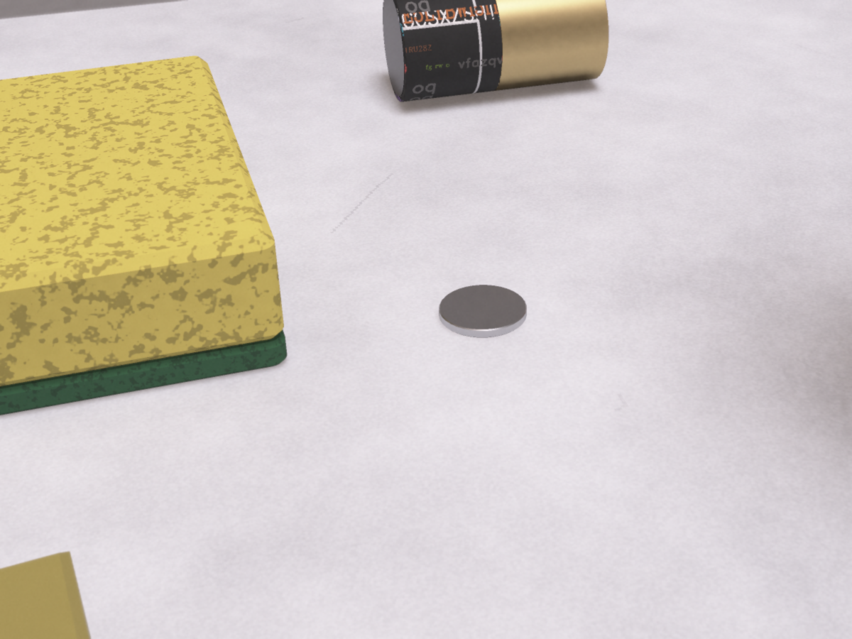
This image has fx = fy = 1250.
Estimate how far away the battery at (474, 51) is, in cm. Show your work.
True span ≈ 6.6 cm
Edge pixels: (385, 51), (607, 51)
Span in the image = 607 - 385 = 222 px
Distance = focal length × true span / span in the image = 1250 × 6.6 / 222 = 37.2 cm
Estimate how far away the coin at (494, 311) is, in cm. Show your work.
True span ≈ 1.9 cm
Edge pixels: (439, 311), (526, 311)
Span in the image = 526 - 439 = 87 px
Distance = focal length × true span / span in the image = 1250 × 1.9 / 87 = 27.3 cm
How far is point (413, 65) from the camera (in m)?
0.356
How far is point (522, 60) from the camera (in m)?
0.363
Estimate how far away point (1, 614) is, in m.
0.167
